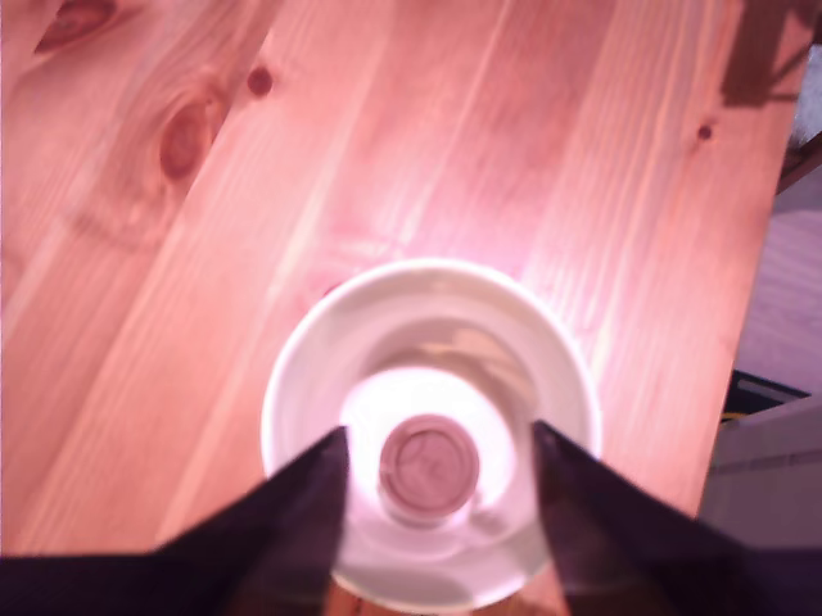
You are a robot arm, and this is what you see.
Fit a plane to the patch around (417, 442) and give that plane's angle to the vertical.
Roughly 84 degrees
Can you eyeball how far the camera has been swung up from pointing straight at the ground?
Roughly 13 degrees
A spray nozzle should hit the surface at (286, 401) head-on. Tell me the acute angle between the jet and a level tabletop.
Roughly 5 degrees
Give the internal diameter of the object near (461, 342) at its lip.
Roughly 76 mm
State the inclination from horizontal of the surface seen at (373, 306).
Roughly 82 degrees
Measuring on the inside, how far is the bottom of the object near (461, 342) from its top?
Roughly 78 mm
